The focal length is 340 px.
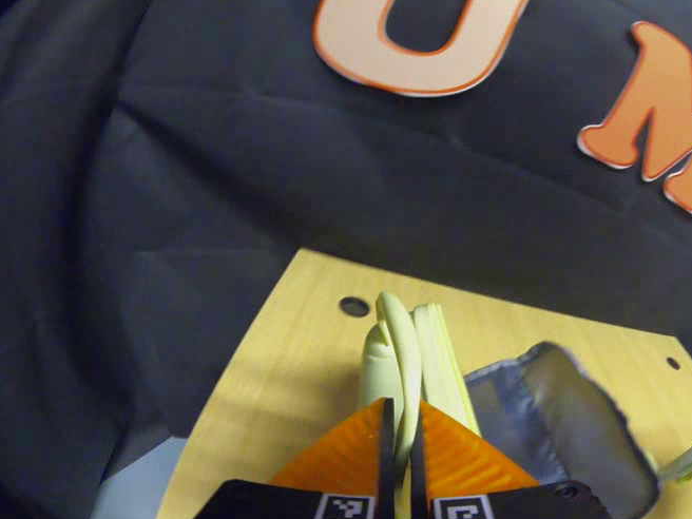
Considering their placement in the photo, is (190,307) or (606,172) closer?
(606,172)

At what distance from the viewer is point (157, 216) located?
63.4 centimetres

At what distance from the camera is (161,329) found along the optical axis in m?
0.721

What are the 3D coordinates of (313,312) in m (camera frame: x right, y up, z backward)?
(-0.057, -0.103, -0.572)

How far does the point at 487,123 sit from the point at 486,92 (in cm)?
6.2

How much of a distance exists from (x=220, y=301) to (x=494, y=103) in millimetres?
731

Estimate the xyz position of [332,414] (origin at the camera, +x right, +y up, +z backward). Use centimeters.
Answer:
(-2.4, -22.4, -39.3)

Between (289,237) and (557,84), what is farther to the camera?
(289,237)

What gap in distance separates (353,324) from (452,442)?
0.469 meters

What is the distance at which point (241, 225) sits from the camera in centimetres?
71.4

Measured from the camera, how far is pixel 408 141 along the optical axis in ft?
1.752

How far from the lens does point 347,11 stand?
39.2 cm

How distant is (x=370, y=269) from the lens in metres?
0.744

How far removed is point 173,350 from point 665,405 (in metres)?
1.192

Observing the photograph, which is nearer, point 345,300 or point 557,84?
point 557,84

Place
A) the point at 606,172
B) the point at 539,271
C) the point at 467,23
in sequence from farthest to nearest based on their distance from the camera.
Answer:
1. the point at 539,271
2. the point at 606,172
3. the point at 467,23

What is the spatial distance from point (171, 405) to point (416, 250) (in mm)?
843

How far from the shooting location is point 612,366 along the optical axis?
553 millimetres

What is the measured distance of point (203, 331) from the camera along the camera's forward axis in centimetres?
76.4

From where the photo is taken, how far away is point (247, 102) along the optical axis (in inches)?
20.77

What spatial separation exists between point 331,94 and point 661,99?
58.6cm

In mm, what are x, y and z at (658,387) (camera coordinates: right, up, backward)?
(726, -362, -487)

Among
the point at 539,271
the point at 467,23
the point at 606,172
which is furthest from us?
the point at 539,271
